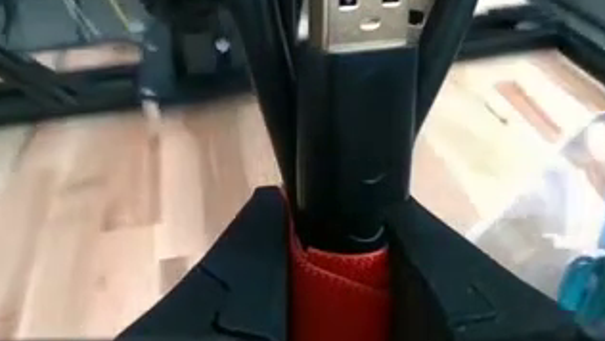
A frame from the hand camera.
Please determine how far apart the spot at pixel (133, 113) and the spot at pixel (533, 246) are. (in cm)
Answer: 37 cm
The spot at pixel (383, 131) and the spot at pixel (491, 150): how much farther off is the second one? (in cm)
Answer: 42 cm
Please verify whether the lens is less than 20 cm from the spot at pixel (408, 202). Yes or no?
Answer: yes
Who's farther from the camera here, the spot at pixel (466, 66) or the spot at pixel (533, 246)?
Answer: the spot at pixel (466, 66)
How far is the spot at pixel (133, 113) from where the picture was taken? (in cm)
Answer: 58 cm
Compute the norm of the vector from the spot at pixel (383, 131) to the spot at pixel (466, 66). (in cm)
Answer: 57 cm
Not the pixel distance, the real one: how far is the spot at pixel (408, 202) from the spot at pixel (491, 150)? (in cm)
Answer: 43 cm
